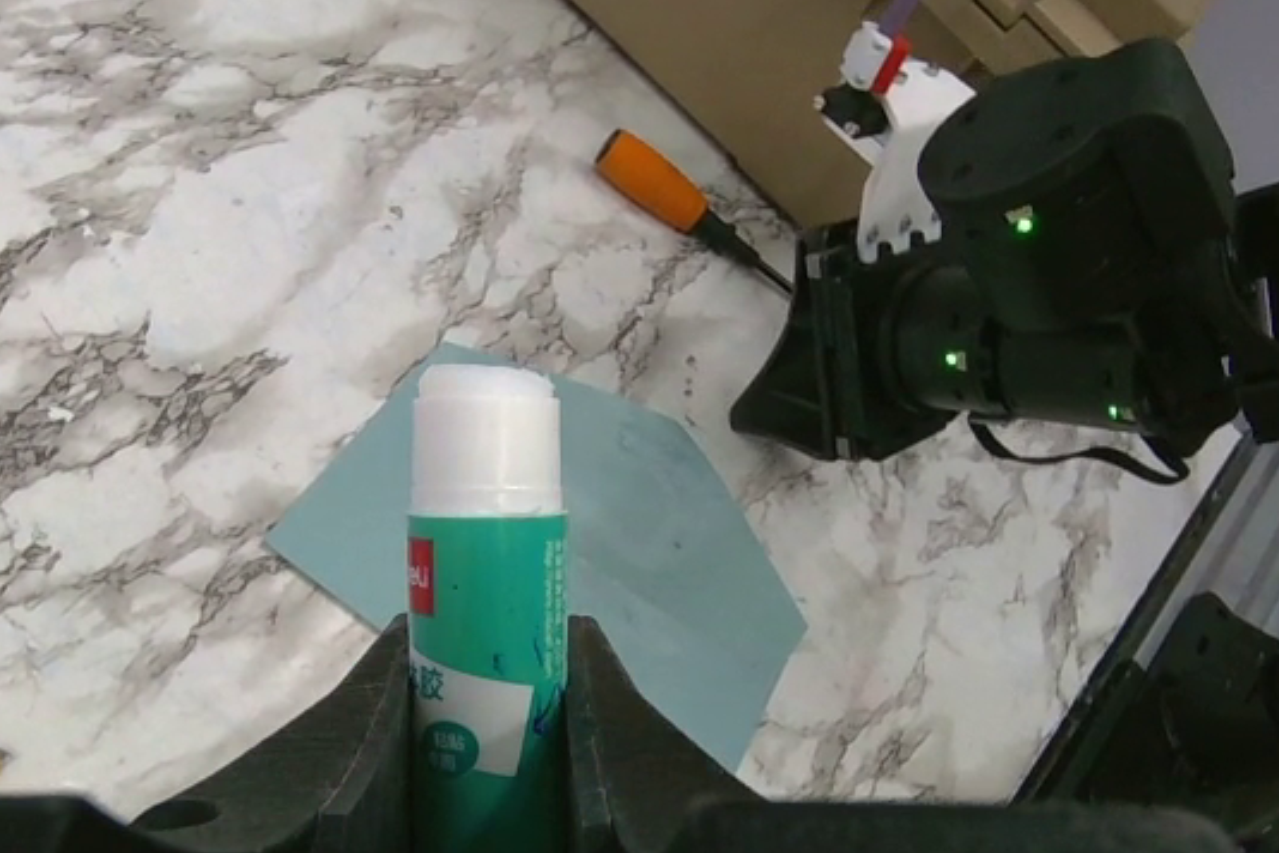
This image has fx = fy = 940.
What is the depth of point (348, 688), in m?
0.109
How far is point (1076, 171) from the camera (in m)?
0.259
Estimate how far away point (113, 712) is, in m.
0.330
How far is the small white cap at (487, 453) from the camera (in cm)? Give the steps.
True size ≈ 1.6 cm
Edges: (487, 367), (487, 513)
Size in pixels = 513 - 367 = 146 px
Depth = focal length · true size / size in pixels = 940 · 1.6 / 146 = 10.3 cm
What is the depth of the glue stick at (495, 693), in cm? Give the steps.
True size ≈ 1.7 cm
Edges: (413, 693), (561, 693)
Size in pixels = 561 - 413 = 148 px
Depth = focal length · true size / size in pixels = 940 · 1.7 / 148 = 10.8 cm
